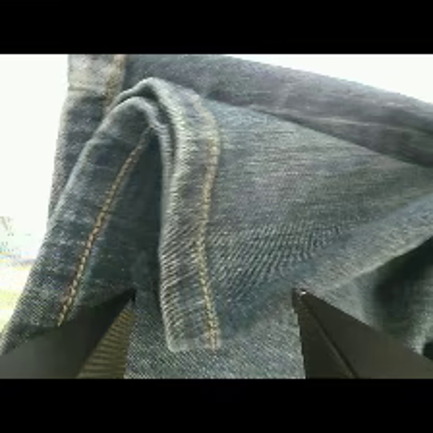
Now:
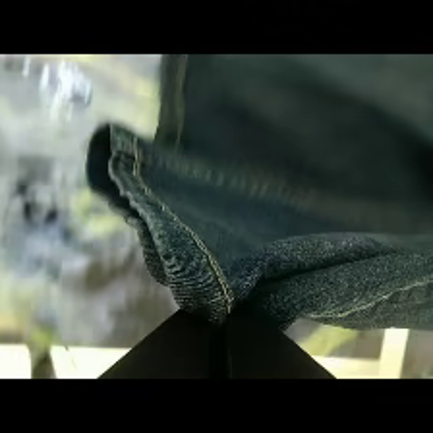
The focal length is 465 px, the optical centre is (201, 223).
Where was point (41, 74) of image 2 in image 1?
out of view
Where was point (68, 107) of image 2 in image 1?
out of view
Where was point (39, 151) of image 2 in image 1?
out of view
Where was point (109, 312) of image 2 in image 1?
out of view
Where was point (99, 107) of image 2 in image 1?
out of view
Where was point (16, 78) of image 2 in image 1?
out of view
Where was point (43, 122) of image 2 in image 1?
out of view
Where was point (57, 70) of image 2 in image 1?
out of view
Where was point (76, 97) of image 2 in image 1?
out of view
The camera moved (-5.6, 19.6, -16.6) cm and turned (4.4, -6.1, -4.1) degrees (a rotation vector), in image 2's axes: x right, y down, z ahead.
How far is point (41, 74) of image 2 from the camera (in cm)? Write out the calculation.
Same point in image 1: out of view, so can't triangulate
Depth by eye ≈ 31.9 cm
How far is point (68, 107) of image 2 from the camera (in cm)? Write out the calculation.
Same point in image 1: out of view, so can't triangulate
Depth by eye ≈ 32.5 cm
